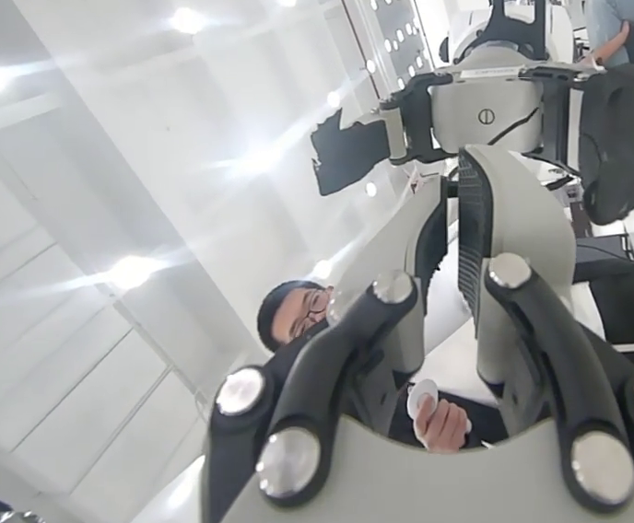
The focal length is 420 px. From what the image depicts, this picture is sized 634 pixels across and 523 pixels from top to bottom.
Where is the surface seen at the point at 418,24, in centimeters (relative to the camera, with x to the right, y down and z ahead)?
(161.3, -401.3, 621.7)

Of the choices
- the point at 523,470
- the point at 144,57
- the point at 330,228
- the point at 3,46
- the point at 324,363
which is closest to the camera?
the point at 523,470

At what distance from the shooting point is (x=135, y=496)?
532.5 centimetres

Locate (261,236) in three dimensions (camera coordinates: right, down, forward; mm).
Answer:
(-626, -371, 5679)

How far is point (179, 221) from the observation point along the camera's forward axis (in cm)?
511.4

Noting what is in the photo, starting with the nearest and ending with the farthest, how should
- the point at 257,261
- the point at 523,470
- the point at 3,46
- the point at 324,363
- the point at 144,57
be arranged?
the point at 523,470 → the point at 324,363 → the point at 3,46 → the point at 144,57 → the point at 257,261

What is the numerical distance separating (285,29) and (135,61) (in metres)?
1.995

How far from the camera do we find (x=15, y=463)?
487.0 centimetres

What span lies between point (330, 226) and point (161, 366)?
8.109 ft

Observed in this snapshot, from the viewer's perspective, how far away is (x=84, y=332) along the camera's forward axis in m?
5.072

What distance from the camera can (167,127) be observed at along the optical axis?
4995 millimetres

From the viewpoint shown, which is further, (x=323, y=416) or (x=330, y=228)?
(x=330, y=228)

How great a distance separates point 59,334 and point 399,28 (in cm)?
593.3

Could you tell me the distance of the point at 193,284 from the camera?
5.424 m

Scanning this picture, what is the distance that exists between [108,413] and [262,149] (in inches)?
121.85

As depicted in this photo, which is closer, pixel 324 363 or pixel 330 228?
pixel 324 363

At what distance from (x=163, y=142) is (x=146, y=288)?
1.564 metres

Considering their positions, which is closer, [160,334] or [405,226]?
[405,226]

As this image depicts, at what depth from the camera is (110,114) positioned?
183.91 inches

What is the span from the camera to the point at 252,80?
553.2 centimetres

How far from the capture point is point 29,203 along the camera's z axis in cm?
469.9

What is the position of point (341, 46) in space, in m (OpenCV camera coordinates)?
(0.333, -3.503, 6.383)

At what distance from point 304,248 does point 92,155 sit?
2.519 m
